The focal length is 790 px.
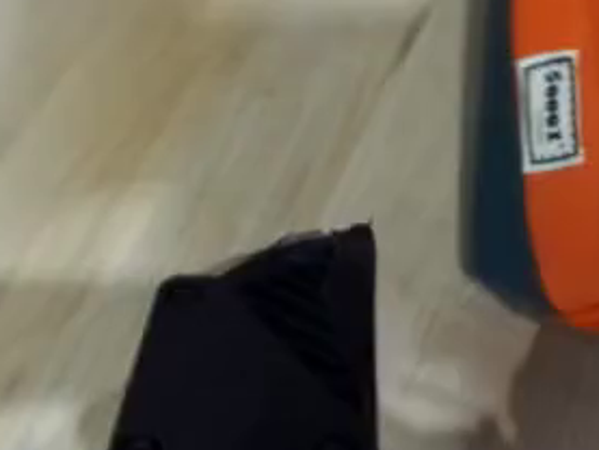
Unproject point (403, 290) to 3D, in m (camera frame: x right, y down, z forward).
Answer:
(0.035, 0.022, 0.260)

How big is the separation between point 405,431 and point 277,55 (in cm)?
13.1

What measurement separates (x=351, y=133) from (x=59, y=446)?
131 millimetres

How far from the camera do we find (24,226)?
0.787ft

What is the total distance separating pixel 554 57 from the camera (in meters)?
0.230

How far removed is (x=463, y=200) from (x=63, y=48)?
14.0 centimetres

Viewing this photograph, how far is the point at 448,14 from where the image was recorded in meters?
0.286

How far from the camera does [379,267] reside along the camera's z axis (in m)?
0.260

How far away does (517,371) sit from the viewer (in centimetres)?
26.3

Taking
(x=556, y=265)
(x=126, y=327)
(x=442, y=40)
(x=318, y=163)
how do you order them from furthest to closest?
(x=442, y=40) → (x=318, y=163) → (x=126, y=327) → (x=556, y=265)

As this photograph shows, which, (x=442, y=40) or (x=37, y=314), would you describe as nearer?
(x=37, y=314)

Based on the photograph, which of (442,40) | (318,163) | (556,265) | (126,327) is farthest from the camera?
(442,40)

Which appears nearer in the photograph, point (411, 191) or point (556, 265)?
point (556, 265)

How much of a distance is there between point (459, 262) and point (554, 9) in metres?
0.089

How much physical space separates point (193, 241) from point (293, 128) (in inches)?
1.97

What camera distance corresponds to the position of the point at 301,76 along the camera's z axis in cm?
26.8

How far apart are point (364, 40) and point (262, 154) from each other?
58mm

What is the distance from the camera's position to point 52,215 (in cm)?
24.2

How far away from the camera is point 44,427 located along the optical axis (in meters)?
0.231

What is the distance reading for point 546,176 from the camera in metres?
0.224

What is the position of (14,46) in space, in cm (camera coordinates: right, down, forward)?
(-8.7, -5.5, 24.9)

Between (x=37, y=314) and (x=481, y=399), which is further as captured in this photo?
(x=481, y=399)

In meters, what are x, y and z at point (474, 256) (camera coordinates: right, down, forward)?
(0.061, 0.011, 0.268)
